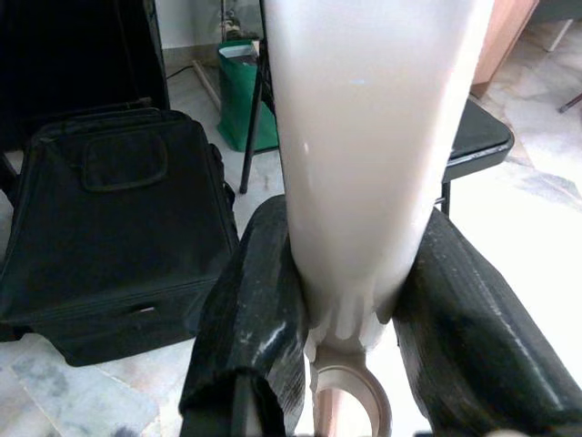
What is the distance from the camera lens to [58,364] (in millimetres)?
702

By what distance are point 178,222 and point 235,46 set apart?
626 mm

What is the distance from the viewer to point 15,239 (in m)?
0.591

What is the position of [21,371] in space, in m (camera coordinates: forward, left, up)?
(0.688, 0.521, -0.308)

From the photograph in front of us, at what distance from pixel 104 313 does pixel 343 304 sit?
23.74 inches

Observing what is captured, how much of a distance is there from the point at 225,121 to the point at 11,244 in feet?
2.228

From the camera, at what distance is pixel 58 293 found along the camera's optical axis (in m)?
0.538

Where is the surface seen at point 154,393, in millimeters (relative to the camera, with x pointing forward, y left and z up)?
(687, 268, -349)

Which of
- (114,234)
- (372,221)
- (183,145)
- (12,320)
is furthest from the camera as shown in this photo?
(183,145)

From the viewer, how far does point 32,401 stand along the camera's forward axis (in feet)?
2.163

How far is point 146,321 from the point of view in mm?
631

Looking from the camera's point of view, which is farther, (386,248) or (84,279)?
(84,279)

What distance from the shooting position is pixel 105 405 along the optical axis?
2.186 ft

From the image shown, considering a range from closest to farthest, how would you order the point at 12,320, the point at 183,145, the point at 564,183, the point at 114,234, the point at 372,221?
the point at 372,221, the point at 12,320, the point at 114,234, the point at 183,145, the point at 564,183

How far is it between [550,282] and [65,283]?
110.1cm

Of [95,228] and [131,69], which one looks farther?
[131,69]

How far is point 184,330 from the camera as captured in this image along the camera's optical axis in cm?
70.4

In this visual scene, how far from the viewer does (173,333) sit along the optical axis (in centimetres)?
69.9

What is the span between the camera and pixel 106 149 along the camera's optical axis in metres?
0.781

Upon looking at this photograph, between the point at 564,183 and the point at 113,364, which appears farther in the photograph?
the point at 564,183

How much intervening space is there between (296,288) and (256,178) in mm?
1020

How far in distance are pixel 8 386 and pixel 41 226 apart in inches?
12.58

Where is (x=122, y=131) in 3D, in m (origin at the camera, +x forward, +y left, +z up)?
(0.819, 0.390, 0.175)
